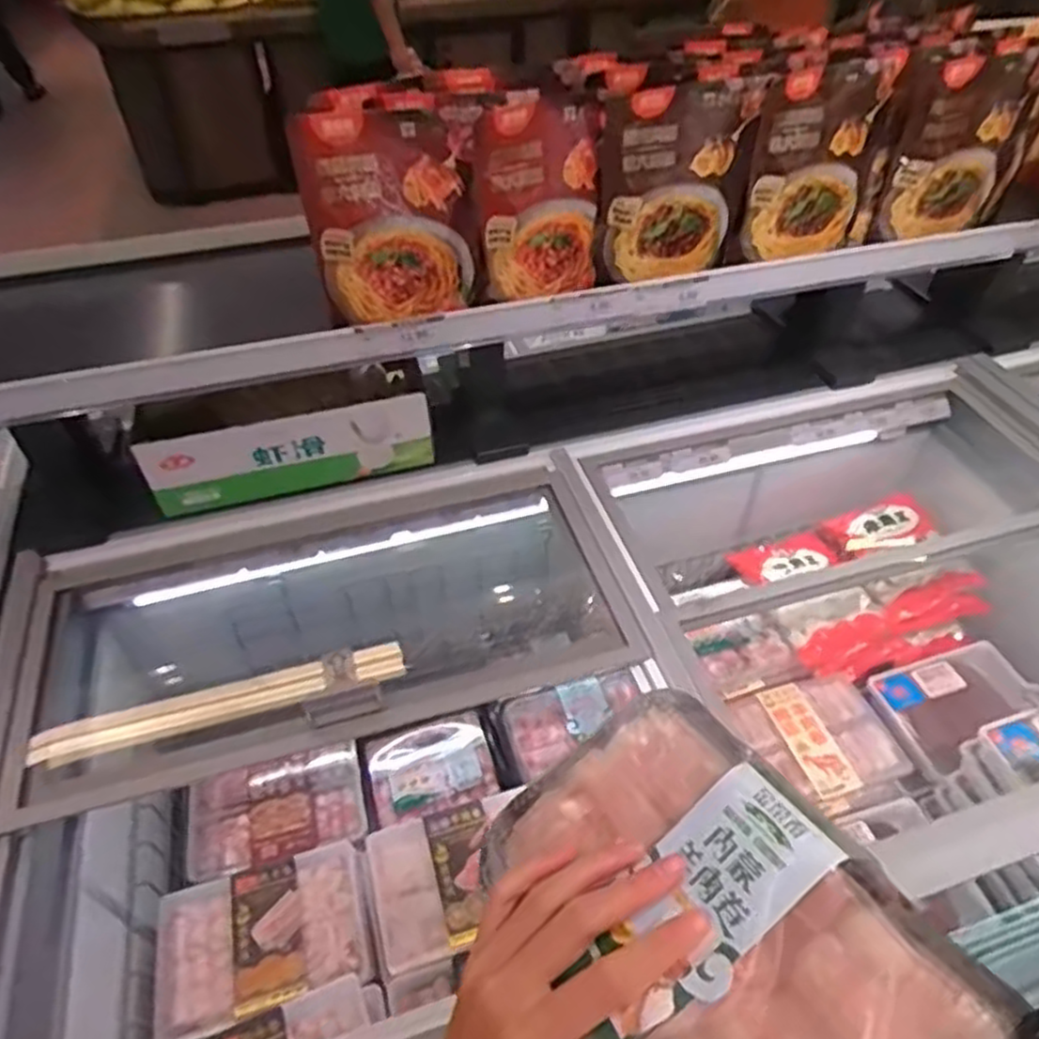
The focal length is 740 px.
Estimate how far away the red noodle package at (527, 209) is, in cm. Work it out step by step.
Endpoints: (534, 90), (530, 300)
Real size ≈ 22.7 cm
Size in pixels = √((534 - 530)² + (300 - 90)²) = 210 px
Distance = focal length × real size / size in pixels = 740 × 22.7 / 210 = 80.0 cm
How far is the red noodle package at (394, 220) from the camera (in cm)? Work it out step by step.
Endpoints: (362, 85), (409, 320)
Real size ≈ 25.4 cm
Size in pixels = √((409 - 362)² + (320 - 85)²) = 240 px
Distance = focal length × real size / size in pixels = 740 × 25.4 / 240 = 78.3 cm
